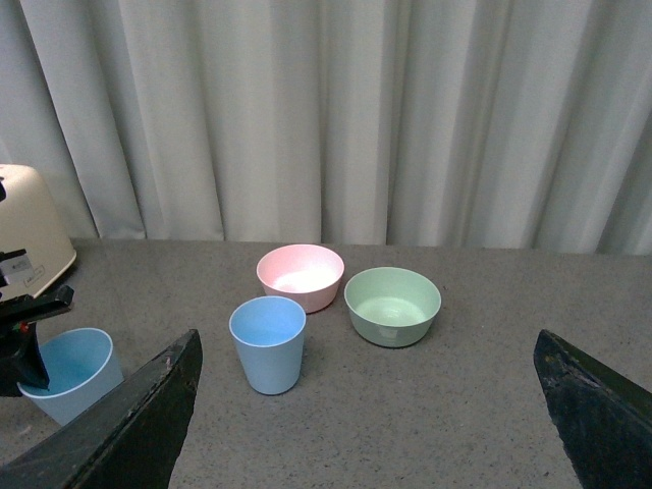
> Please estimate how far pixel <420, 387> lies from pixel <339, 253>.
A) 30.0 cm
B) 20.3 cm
A)
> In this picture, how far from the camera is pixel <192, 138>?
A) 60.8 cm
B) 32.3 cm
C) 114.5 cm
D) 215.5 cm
A)
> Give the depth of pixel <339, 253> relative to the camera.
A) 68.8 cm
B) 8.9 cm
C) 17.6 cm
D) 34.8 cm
A)
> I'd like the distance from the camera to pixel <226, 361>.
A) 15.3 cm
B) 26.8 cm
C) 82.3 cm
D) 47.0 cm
D)
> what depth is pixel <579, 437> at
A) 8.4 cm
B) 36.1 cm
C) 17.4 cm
A)
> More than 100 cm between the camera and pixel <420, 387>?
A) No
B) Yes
A)
